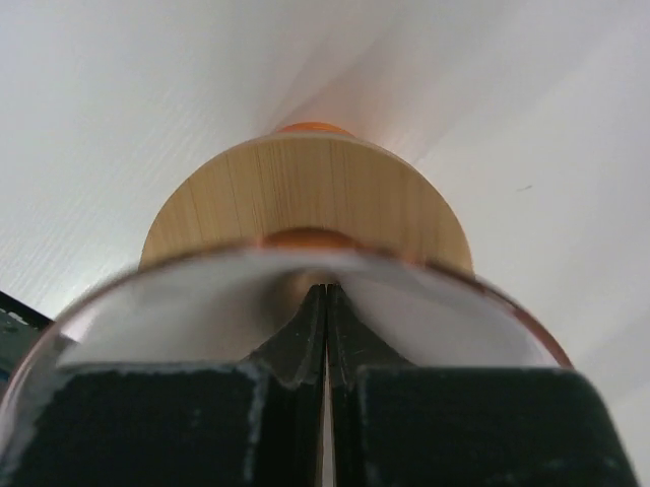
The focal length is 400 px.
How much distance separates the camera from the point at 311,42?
0.233m

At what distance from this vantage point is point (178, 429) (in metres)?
0.031

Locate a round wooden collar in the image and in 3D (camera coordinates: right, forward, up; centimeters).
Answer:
(305,188), at (-0.8, 13.5, 2.0)

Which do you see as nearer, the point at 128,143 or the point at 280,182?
the point at 280,182

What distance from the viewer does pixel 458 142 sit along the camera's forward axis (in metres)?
0.261

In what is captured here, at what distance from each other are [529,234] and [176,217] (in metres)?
0.254

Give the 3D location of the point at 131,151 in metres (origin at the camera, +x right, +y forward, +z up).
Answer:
(-0.129, 0.256, 0.061)

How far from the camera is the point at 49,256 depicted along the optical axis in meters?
0.285

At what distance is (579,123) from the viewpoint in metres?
0.259

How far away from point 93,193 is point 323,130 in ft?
0.528

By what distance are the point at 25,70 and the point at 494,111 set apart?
288 mm

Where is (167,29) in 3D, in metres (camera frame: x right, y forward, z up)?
(-0.094, 0.228, 0.125)

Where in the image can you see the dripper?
[296,240]

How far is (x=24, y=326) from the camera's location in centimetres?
30.6

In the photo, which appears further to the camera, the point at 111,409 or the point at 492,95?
the point at 492,95

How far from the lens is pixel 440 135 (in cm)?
25.9

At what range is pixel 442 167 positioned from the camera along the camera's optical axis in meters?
0.268

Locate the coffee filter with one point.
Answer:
[204, 308]

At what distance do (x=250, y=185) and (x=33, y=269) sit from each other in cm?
24.8
